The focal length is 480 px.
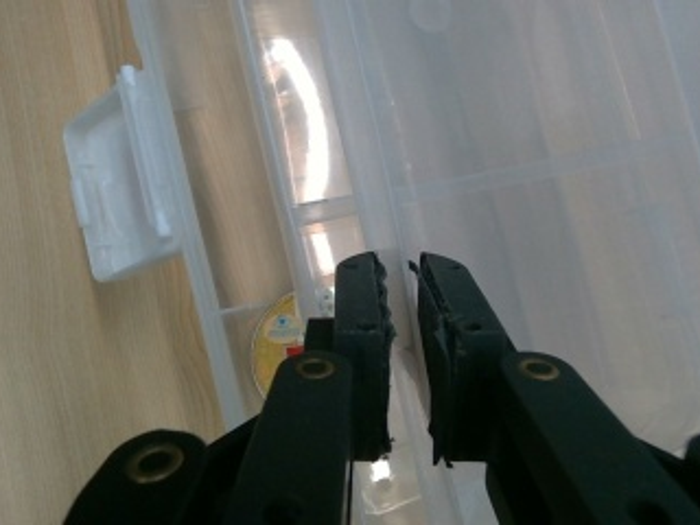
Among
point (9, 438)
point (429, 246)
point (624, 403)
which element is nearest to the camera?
point (429, 246)

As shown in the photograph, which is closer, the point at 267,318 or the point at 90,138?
the point at 90,138

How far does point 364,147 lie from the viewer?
0.160 metres

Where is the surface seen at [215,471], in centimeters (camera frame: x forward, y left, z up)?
(6.3, 1.8, -2.8)

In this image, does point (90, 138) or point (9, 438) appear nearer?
point (90, 138)

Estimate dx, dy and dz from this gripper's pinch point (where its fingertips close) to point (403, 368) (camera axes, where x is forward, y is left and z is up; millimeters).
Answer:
(14, -4, -22)

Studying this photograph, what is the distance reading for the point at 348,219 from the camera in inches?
6.26

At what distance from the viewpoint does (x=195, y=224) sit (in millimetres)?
168

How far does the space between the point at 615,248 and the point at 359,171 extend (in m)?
0.105

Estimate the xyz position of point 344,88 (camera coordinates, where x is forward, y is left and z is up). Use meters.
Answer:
(0.164, 0.002, 0.060)

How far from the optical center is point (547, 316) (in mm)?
174

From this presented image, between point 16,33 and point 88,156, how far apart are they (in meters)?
0.117

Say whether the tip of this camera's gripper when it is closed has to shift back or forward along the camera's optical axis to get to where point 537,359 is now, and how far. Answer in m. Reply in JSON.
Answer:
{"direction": "back", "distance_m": 0.038}

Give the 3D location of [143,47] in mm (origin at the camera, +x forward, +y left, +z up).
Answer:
(171, 74, 78)

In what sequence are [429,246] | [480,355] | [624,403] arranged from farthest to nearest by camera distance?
[624,403], [429,246], [480,355]

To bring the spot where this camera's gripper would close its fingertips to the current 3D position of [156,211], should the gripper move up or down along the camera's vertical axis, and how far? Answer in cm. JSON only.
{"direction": "up", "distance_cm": 2.4}

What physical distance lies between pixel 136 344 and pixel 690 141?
267mm

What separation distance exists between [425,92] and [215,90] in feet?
0.484

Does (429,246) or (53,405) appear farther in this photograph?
(53,405)

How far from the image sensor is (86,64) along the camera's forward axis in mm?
258

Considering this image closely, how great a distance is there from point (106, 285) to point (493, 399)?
0.729ft

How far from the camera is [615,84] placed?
0.610 ft

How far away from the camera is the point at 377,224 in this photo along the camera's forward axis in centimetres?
14.9

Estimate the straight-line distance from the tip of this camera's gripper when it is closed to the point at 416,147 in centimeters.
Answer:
7.5

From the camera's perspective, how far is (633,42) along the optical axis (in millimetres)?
190

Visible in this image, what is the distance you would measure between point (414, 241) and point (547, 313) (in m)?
0.059

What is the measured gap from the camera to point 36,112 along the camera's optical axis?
248 mm
